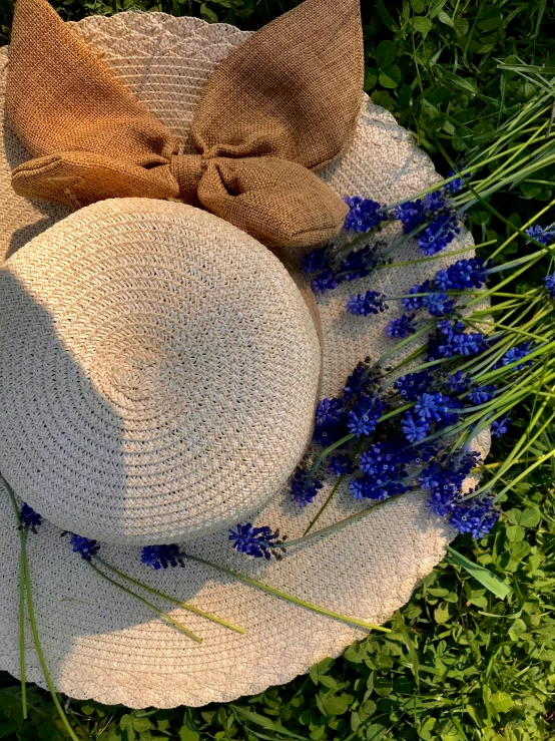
The depth at the bow tail @ (272, 200) is 18.4 inches.
The depth at the spot at pixel (392, 633) is 24.0 inches.
The depth at the green leaf @ (481, 575) is 23.2 inches.
The depth at the green stem @ (284, 595) is 20.6 inches.
The depth at the stem lying on hat brim @ (22, 612) is 20.4 inches.
The depth at the bow knot @ (188, 175) is 19.4 inches.
Looking through the camera, the spot at pixel (435, 516) is about 20.4 inches away.
